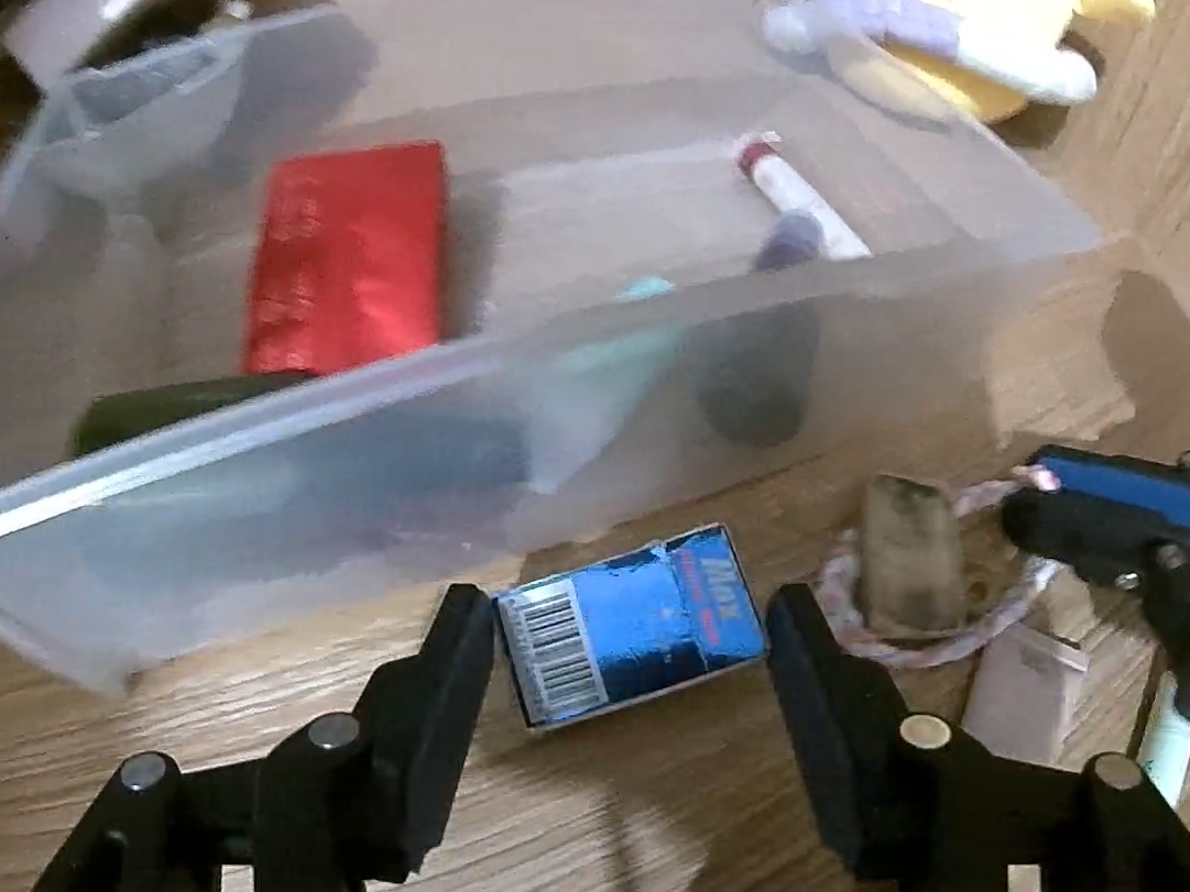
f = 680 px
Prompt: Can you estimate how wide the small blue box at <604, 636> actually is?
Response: 1.0 inches.

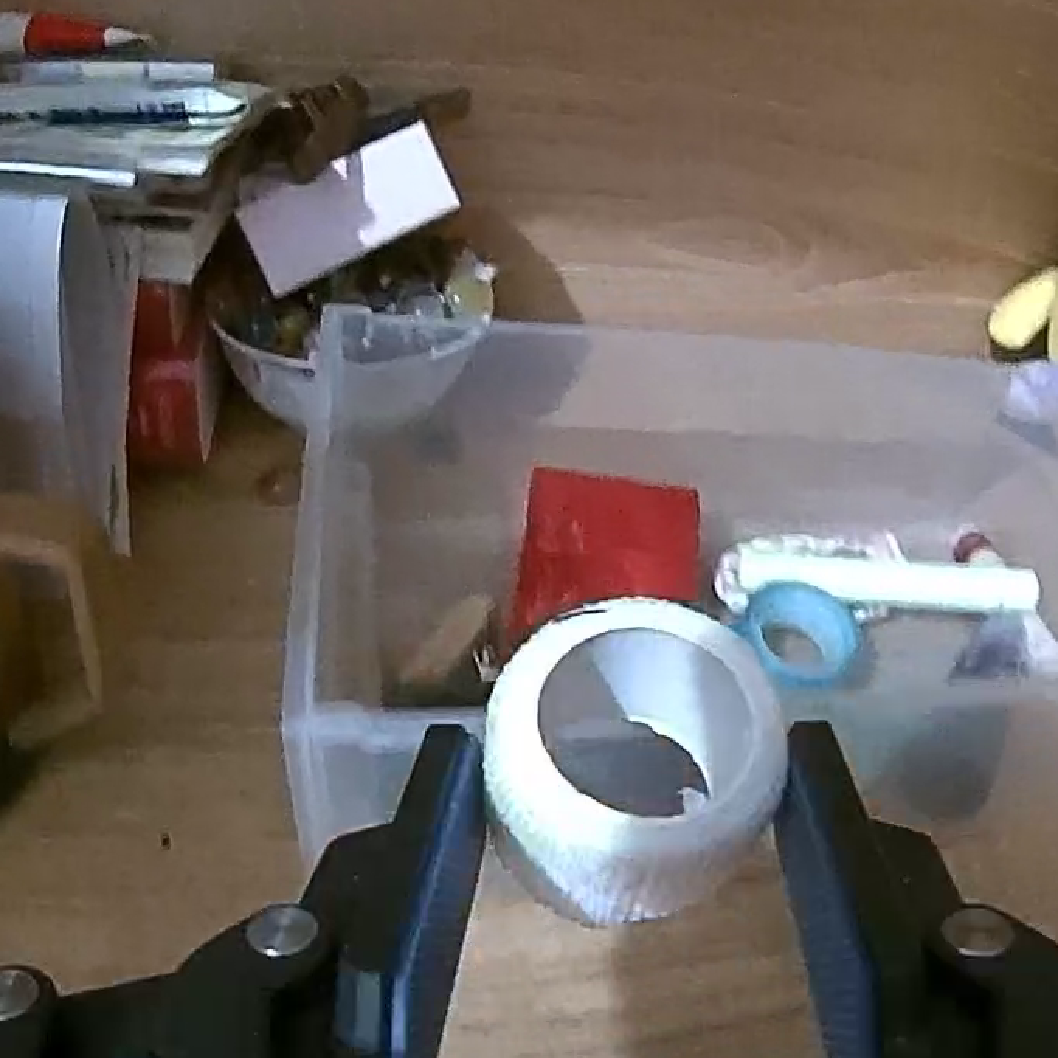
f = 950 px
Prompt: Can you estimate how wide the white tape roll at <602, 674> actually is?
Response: 1.4 inches.

